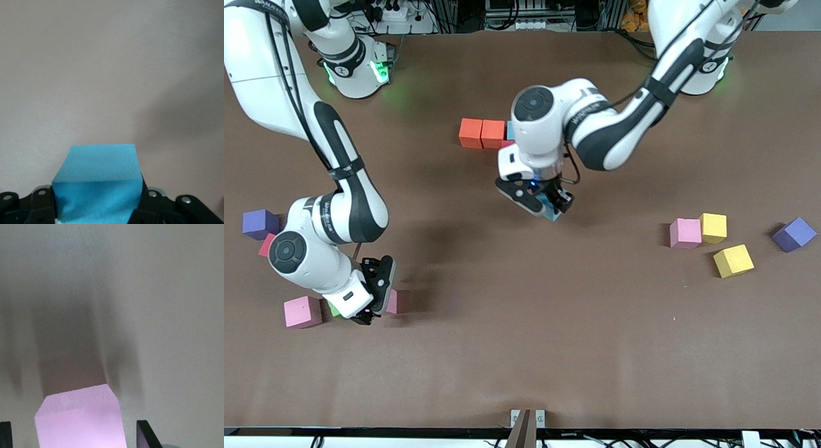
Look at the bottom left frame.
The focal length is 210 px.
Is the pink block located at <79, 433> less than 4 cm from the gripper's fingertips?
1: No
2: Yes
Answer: 2
